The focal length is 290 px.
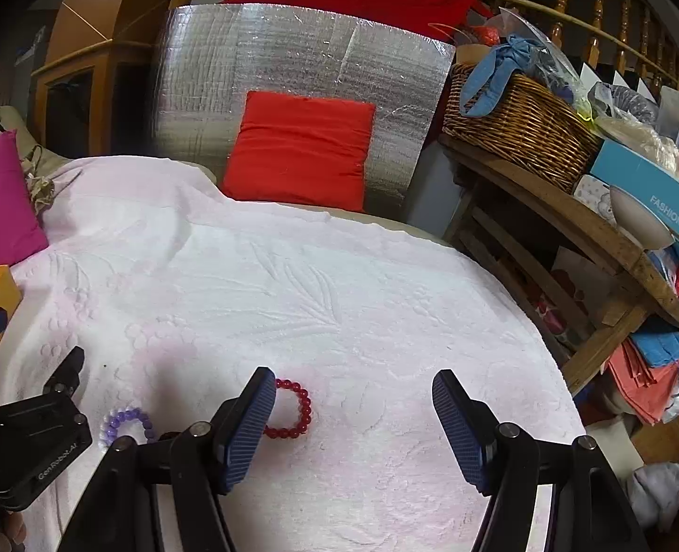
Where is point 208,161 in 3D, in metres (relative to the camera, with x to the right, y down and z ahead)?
(-0.470, -0.413, 0.903)

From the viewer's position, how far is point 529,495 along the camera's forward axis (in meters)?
0.041

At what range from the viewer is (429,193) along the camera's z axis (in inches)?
40.77

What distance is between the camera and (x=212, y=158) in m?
0.896

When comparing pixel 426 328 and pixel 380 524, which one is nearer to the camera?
pixel 380 524

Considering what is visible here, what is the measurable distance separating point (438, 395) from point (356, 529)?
0.536 ft

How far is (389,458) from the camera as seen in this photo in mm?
222

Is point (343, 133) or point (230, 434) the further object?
point (343, 133)

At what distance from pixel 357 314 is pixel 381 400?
127 millimetres

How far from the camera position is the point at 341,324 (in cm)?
35.2

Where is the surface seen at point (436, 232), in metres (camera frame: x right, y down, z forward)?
(0.395, -0.182, 1.124)

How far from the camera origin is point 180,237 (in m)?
0.436

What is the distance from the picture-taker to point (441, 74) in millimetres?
716

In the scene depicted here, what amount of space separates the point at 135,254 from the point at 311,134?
582 mm

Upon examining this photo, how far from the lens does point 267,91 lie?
775 mm

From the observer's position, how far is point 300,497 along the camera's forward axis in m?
0.178

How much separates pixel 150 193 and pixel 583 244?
81.5cm

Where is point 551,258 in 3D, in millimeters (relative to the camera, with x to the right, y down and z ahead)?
(620, -64, 685)

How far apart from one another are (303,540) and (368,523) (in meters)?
0.055

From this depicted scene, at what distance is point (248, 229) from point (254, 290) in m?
0.181

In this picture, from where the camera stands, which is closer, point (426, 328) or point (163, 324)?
point (163, 324)

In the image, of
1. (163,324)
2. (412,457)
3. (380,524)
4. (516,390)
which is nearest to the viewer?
(380,524)

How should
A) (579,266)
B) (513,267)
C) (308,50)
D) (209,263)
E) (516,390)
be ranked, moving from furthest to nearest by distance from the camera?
1. (513,267)
2. (308,50)
3. (579,266)
4. (209,263)
5. (516,390)
